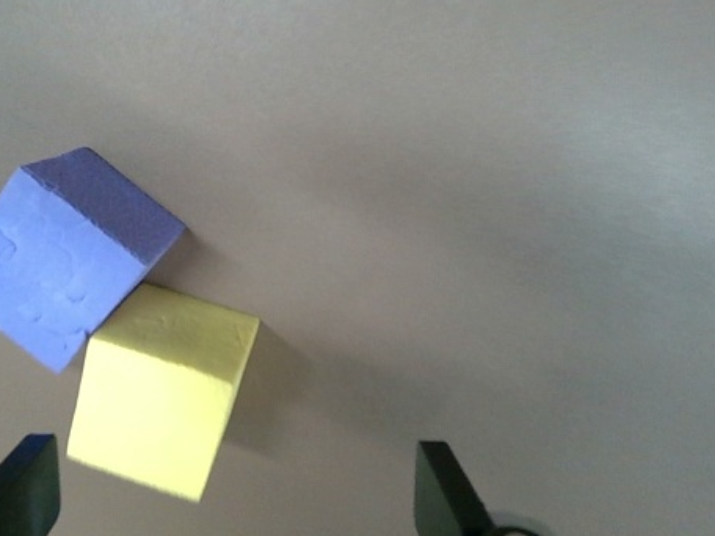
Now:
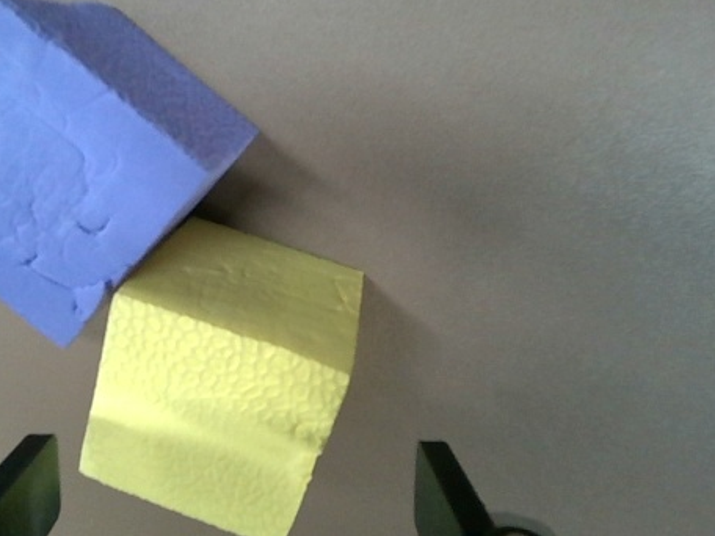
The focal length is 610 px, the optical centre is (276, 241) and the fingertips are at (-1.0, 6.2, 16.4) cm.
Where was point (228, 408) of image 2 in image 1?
[161, 410]
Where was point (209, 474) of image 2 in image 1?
[150, 453]
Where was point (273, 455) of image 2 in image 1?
[190, 439]
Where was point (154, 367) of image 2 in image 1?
[115, 386]
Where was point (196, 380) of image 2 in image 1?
[141, 393]
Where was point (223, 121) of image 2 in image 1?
[158, 224]
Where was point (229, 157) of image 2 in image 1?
[161, 251]
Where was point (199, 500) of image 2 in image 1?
[144, 472]
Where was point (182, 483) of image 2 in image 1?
[133, 460]
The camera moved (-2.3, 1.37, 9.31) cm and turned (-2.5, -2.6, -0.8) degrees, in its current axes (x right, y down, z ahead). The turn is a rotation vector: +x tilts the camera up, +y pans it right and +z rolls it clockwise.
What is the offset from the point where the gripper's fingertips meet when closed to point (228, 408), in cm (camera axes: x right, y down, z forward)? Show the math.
Same point in image 1: (161, 410)
Lens distortion: small
Corrected for the turn = (161, 410) rotated by (2.5, 2.6, 0.8) degrees = (188, 379)
Parallax in x = 188 - 228 = -40 px
Pixels from centre = 188 - 276 = -88 px
Depth = (focal length * move right - pixels from centre * move ahead) / parallax = (610 * (-2.3) - (-88) * 9.31) / (-40) = (-1403 - (-819.28)) / (-40) = -583.72 / (-40) = 14.6 cm
Right of the camera = (x - centre x) * depth / focal length = (228 - 276) * 14.6 / 610 = -1.1 cm
Down from the camera = (y - centre y) * depth / focal length = (408 - 241) * 14.6 / 610 = 4.0 cm
From the fingertips = (right, down, depth) - fingertips = (-1.1, 4.0, 14.6) - (-1.0, 6.2, 16.4) = (-0.1, -2.2, -1.8) cm
Would closing now pinch that exact spot? no
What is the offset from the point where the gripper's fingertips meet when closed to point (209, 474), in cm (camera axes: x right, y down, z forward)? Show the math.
Same point in image 1: (150, 453)
Lens distortion: small
Corrected for the turn = (150, 453) rotated by (2.5, 2.6, 0.8) degrees = (177, 420)
Parallax in y = 420 - 474 = -54 px
Pixels from centre = 420 - 241 = 179 px
Depth = (focal length * move down - pixels from centre * move ahead) / parallax = (610 * 1.37 - 179 * 9.31) / (-54) = (835.7 - 1666.49) / (-54) = -830.79 / (-54) = 15.4 cm
Right of the camera = (x - centre x) * depth / focal length = (209 - 276) * 15.4 / 610 = -1.7 cm
Down from the camera = (y - centre y) * depth / focal length = (474 - 241) * 15.4 / 610 = 5.9 cm
From the fingertips = (right, down, depth) - fingertips = (-1.7, 5.9, 15.4) - (-1.0, 6.2, 16.4) = (-0.7, -0.3, -1.0) cm
Would closing now pinch that exact spot? yes
